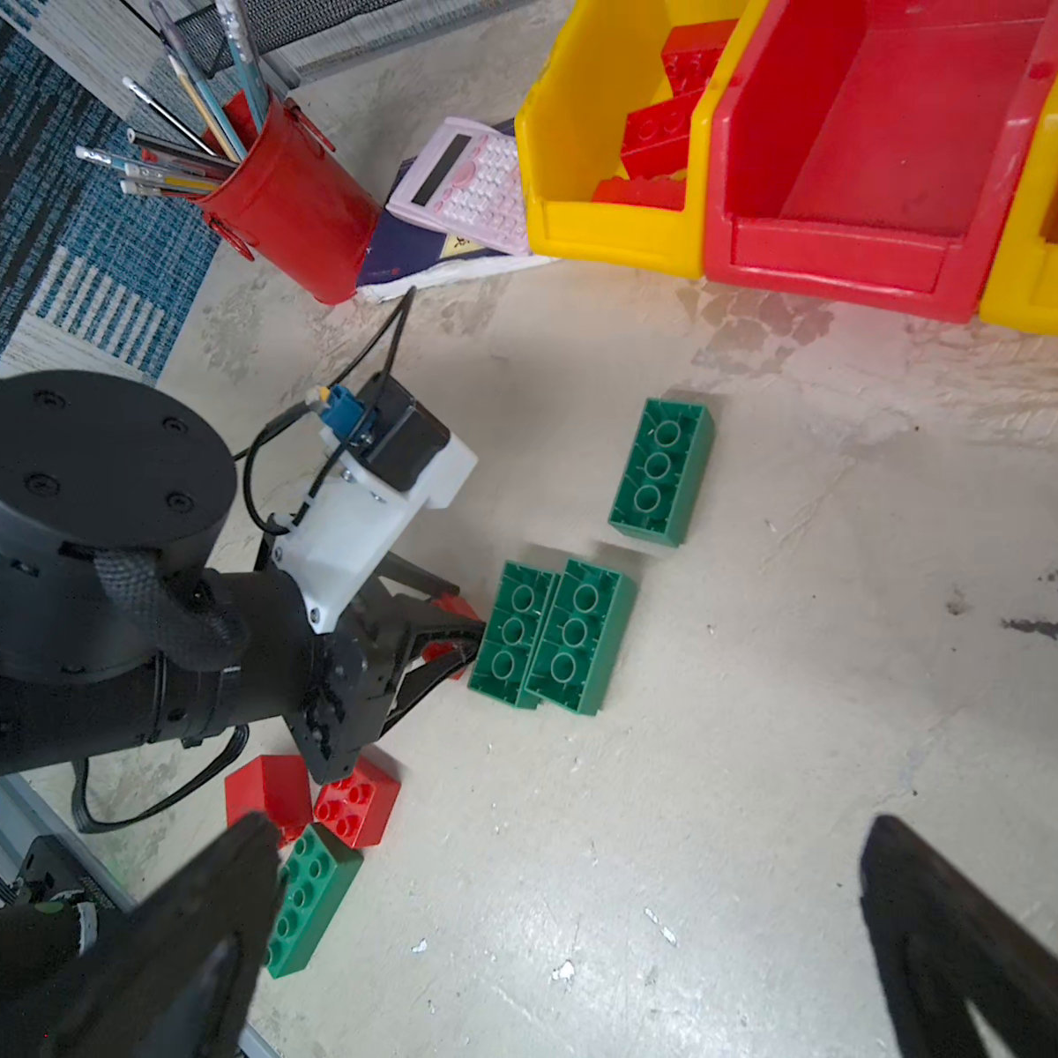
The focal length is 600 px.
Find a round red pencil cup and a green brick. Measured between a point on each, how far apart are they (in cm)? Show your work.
Round red pencil cup: at (294, 211), depth ≈ 43.0 cm
Green brick: at (676, 428), depth ≈ 29.1 cm
Offset in the image plane ≈ 30.2 cm
Depth offset = 43.0 − 29.1 = 13.9 cm
Total distance = √(offset in the image plane² + depth offset²) = √(30.2² + 13.9²) = 33.2 cm
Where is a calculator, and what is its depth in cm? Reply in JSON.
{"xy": [458, 192], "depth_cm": 42.0}
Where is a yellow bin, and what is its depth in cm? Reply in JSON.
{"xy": [606, 75], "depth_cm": 35.4}
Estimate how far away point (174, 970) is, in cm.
7.1
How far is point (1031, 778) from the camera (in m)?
0.207
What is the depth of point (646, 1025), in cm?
23.9
